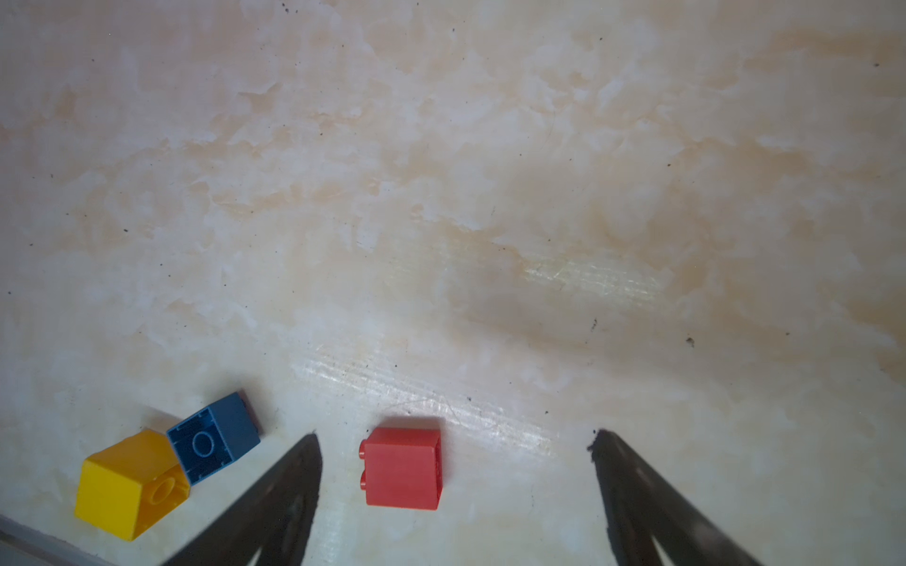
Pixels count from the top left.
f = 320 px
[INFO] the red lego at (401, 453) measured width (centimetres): 4.1
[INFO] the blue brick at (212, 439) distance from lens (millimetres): 173
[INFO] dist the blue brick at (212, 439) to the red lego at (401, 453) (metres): 0.105
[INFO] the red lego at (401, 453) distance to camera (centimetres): 16.4
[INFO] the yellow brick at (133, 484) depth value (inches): 6.7
